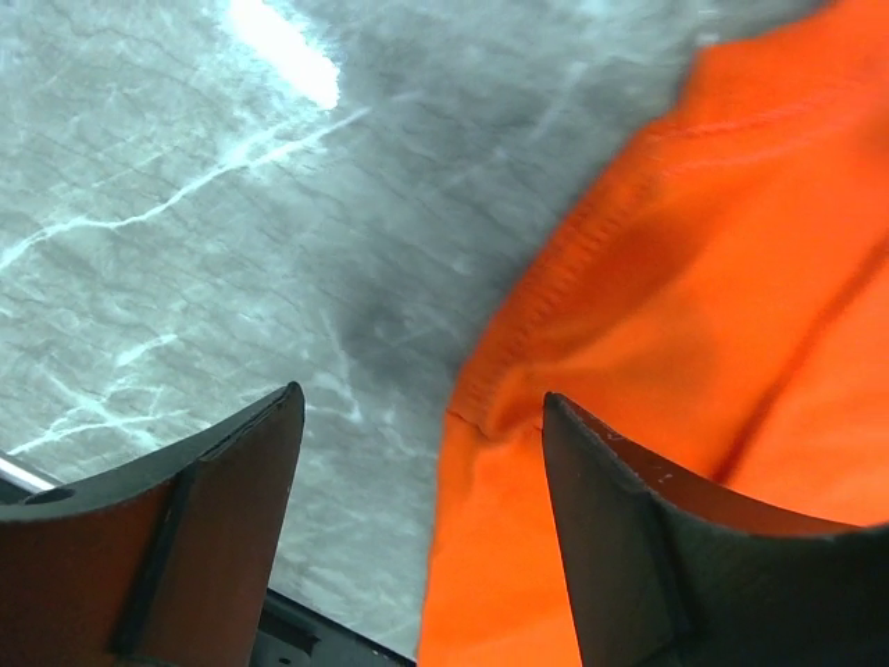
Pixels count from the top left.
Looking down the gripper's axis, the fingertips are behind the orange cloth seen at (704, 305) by 2.6 cm.
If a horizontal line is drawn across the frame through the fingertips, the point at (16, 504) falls below it.
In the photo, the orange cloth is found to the right of the gripper.
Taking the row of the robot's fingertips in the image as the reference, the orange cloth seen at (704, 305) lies above it.
